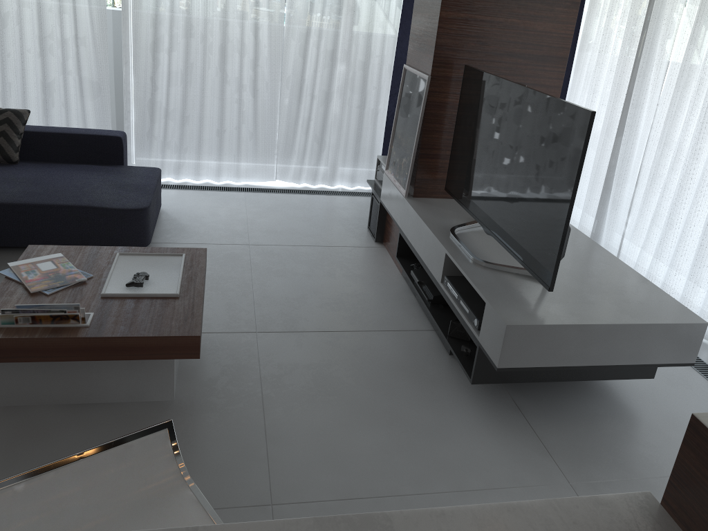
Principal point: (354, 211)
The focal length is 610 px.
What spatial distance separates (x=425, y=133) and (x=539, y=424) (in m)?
1.65

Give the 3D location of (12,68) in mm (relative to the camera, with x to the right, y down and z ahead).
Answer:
(-2515, -1048, 4502)

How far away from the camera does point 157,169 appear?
4.24 metres

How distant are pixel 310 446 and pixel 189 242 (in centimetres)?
195

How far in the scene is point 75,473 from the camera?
1.16 m

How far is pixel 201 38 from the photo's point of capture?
4623 mm

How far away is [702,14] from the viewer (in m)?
3.36

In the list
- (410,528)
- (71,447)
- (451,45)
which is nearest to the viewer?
(410,528)

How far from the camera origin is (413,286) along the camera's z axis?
3330 millimetres

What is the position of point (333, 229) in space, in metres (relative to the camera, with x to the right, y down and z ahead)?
(-0.14, 0.13, 4.32)

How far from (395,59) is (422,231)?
218 cm

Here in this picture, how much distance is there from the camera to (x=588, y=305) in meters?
2.46

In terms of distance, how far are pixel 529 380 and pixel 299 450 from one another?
1020mm

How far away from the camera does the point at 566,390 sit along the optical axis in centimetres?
277

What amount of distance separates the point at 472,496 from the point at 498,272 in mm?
941

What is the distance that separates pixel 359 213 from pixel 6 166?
2.41m

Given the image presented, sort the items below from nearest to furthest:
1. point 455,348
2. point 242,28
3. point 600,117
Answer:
point 455,348 < point 600,117 < point 242,28

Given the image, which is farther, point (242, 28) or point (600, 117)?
point (242, 28)

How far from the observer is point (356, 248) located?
405cm

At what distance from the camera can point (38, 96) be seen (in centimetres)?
462

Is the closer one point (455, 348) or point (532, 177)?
point (532, 177)

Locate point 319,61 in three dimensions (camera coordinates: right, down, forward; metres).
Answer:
(-0.28, -1.18, 4.85)

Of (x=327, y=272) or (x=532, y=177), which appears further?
(x=327, y=272)
